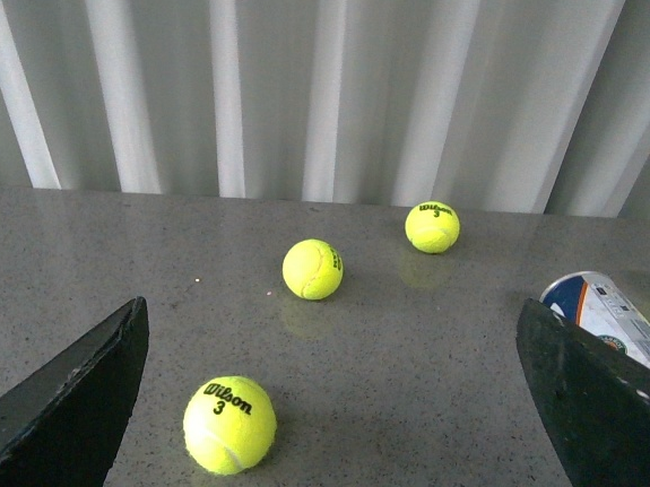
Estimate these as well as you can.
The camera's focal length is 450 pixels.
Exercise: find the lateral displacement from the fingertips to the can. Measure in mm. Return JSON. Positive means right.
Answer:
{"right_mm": 227}
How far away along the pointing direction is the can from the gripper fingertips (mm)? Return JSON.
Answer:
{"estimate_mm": 199}
